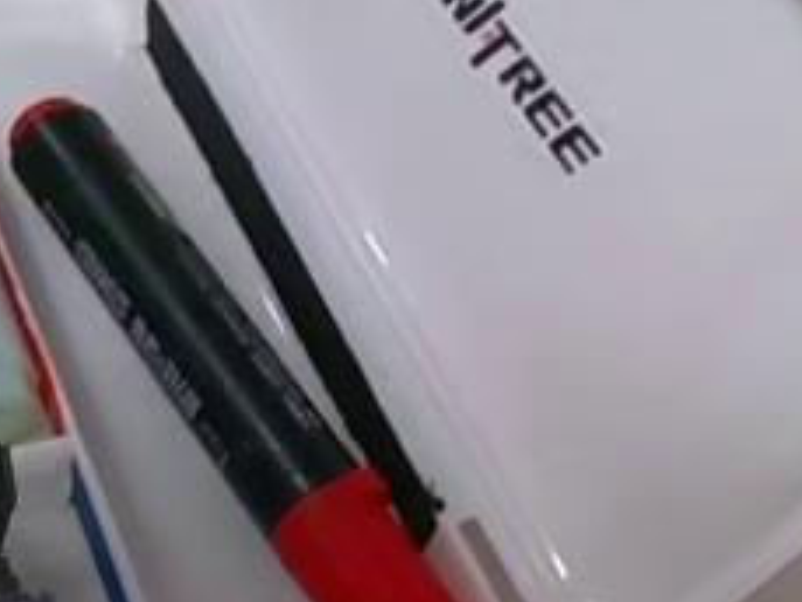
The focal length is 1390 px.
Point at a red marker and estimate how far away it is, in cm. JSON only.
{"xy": [316, 505], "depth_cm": 19.1}
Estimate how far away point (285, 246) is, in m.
0.231
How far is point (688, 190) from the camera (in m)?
0.180
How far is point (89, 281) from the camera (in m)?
0.223
